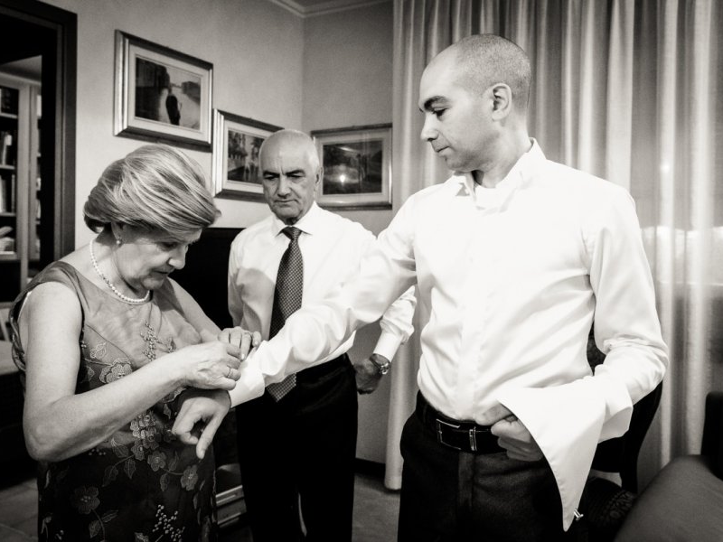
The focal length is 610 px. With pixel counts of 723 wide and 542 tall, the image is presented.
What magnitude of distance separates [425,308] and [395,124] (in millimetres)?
2043

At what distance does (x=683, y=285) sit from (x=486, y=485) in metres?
1.95

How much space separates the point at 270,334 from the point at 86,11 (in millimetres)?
1686

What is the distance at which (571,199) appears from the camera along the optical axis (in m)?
1.45

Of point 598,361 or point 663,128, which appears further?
point 663,128

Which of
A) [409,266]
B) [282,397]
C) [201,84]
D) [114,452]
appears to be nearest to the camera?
[114,452]

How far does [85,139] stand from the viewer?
2.73 meters

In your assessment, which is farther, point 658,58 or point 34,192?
point 34,192

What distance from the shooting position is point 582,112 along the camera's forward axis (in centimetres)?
303

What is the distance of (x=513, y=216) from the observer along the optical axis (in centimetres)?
151

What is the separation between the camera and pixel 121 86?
9.32 ft

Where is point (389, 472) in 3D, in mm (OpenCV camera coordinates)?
(165, 1168, 3509)

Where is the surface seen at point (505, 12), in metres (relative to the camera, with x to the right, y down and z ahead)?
(0.77, -1.39, 3.26)

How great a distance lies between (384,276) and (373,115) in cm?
230

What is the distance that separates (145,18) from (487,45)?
2104 mm

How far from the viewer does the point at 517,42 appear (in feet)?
10.5

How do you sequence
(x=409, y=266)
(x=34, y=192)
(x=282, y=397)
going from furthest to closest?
(x=34, y=192) → (x=282, y=397) → (x=409, y=266)

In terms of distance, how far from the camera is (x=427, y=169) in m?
3.45

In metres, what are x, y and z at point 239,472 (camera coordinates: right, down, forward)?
(-0.68, 1.13, 3.38)

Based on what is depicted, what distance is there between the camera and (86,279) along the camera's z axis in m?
1.41

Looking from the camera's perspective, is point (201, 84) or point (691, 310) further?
point (201, 84)

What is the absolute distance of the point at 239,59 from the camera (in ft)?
11.8

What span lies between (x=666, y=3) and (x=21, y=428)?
4.11m
